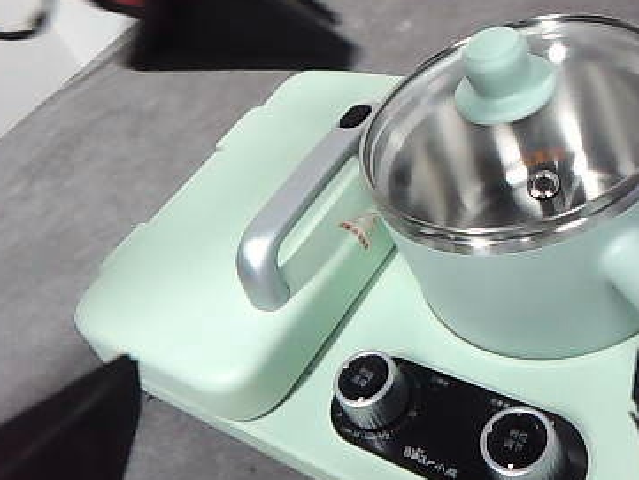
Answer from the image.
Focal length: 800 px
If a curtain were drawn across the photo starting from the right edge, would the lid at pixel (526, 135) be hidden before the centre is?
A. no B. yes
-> B. yes
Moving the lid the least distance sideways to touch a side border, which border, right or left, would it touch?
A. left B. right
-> B. right
